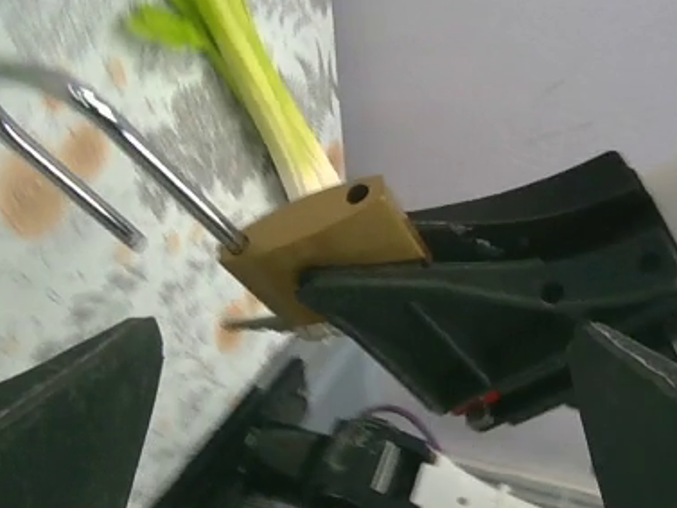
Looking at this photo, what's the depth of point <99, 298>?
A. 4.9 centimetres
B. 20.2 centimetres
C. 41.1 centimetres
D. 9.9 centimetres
C
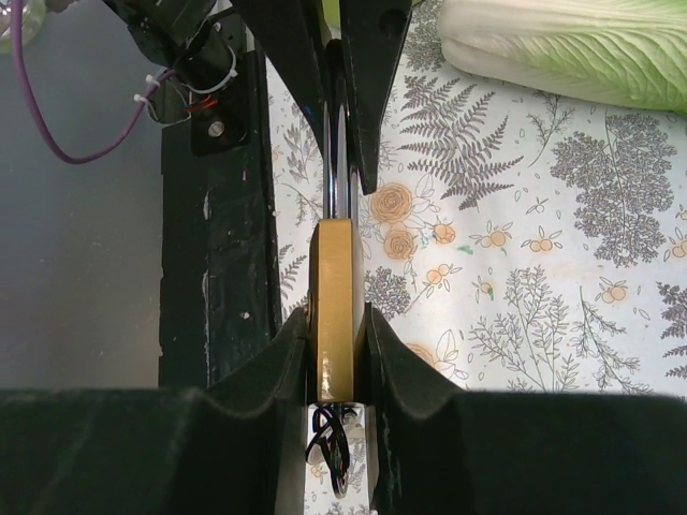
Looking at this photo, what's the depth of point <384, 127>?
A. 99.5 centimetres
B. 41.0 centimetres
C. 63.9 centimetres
B
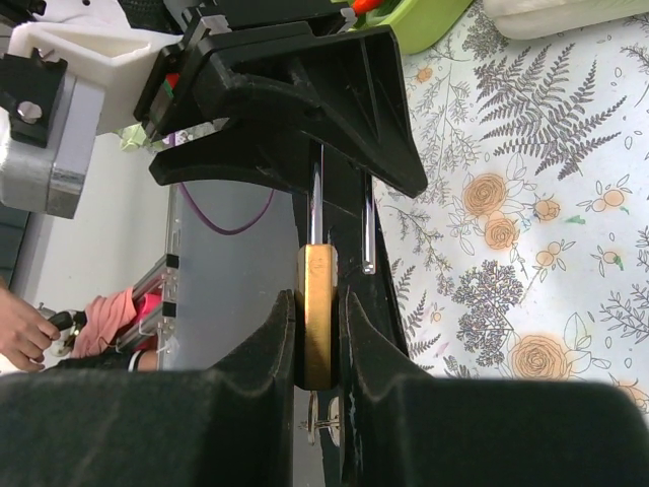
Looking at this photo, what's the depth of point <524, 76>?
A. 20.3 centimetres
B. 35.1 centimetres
B
